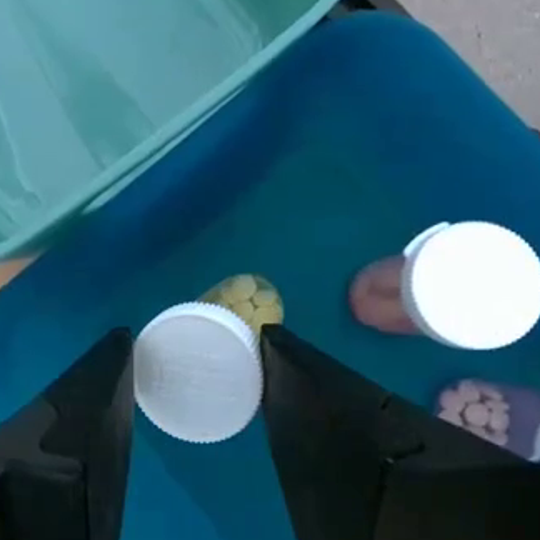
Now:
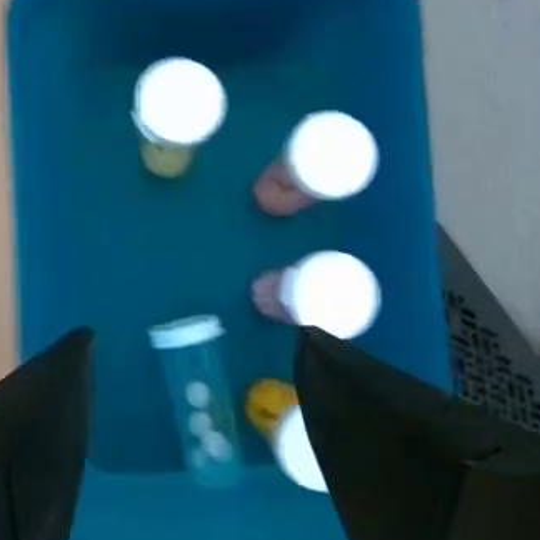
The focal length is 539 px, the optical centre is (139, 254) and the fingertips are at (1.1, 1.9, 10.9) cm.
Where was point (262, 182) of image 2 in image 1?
[358, 294]
